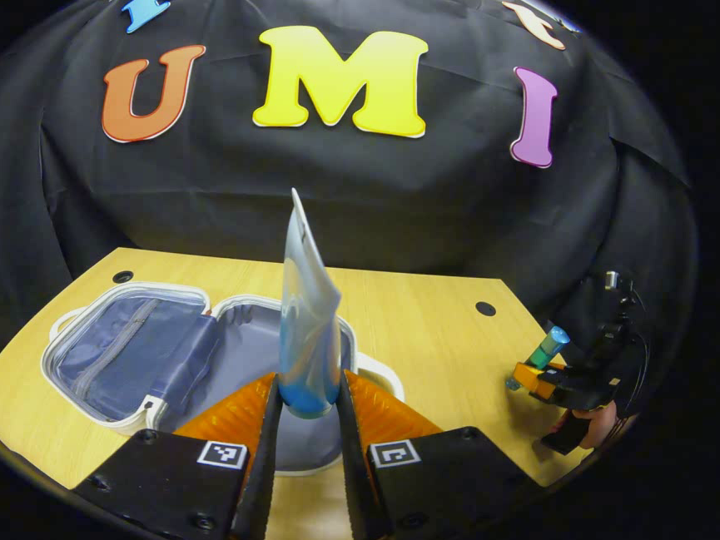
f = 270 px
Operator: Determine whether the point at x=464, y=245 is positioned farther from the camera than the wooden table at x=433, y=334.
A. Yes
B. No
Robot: A
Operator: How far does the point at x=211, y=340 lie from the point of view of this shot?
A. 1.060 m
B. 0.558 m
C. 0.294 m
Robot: C
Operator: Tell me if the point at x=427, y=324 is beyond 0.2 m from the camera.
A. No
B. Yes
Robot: B
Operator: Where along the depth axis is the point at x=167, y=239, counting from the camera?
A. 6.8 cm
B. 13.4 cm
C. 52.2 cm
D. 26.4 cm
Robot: C
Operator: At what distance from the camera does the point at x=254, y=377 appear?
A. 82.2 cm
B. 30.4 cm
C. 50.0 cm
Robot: B
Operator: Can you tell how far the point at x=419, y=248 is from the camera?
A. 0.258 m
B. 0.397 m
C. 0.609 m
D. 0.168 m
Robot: C
